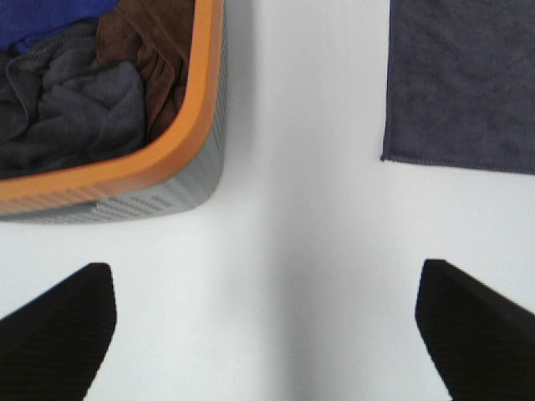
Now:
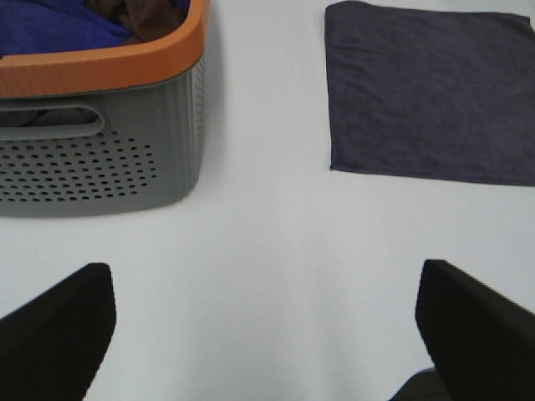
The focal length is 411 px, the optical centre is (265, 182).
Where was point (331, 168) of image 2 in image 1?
[382, 158]
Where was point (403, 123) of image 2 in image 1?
[483, 89]
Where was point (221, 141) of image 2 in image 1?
[251, 121]
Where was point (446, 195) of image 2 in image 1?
[521, 197]
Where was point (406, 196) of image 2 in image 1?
[471, 199]
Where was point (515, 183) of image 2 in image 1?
out of view
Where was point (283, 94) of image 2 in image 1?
[331, 46]
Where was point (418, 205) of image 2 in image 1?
[483, 211]
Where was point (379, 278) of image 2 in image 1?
hidden
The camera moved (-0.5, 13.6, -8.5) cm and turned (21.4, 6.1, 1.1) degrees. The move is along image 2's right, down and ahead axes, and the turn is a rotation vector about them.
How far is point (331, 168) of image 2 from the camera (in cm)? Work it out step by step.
In image 1: (382, 158)
Lens distortion: small
Without the rotation = (382, 158) rotated by (-21.4, -6.1, -1.1) degrees = (341, 313)
Parallax in y = 313 - 168 = 145 px
Pixels from centre = 313 - 182 = 131 px
Depth = (focal length * move down - pixels from centre * move ahead) / parallax = (411 * 13.6 - 131 * (-8.5)) / 145 = (5589.6 - (-1113.5)) / 145 = 6703.1 / 145 = 46.2 cm
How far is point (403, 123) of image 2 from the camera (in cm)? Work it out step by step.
In image 1: (483, 89)
Lens distortion: small
Without the rotation = (483, 89) rotated by (-21.4, -6.1, -1.1) degrees = (427, 242)
Parallax in y = 242 - 123 = 119 px
Pixels from centre = 242 - 182 = 60 px
Depth = (focal length * move down - pixels from centre * move ahead) / parallax = (411 * 13.6 - 60 * (-8.5)) / 119 = (5589.6 - (-510)) / 119 = 6099.6 / 119 = 51.3 cm
